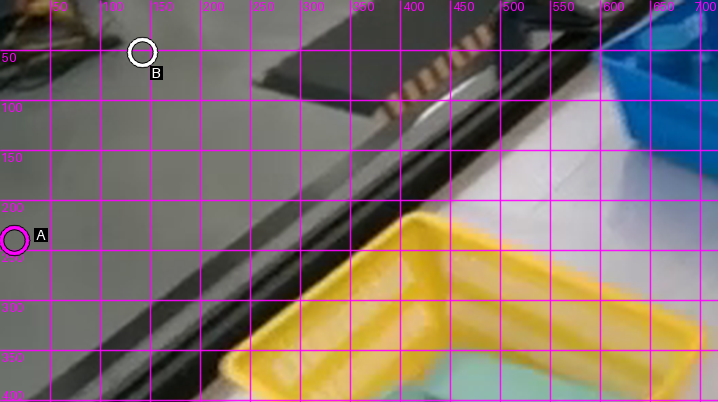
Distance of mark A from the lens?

2.25m

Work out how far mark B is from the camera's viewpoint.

2.95m

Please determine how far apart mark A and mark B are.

0.89m

